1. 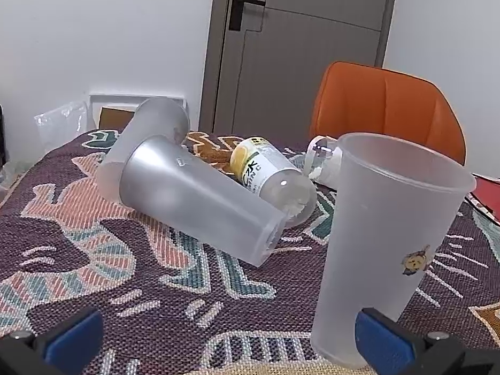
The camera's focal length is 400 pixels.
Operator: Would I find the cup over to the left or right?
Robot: left
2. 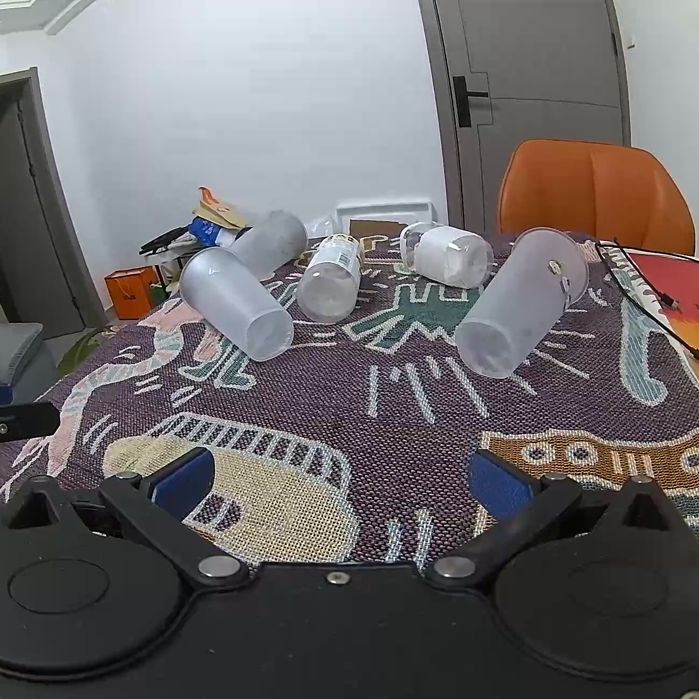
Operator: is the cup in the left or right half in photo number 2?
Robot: right
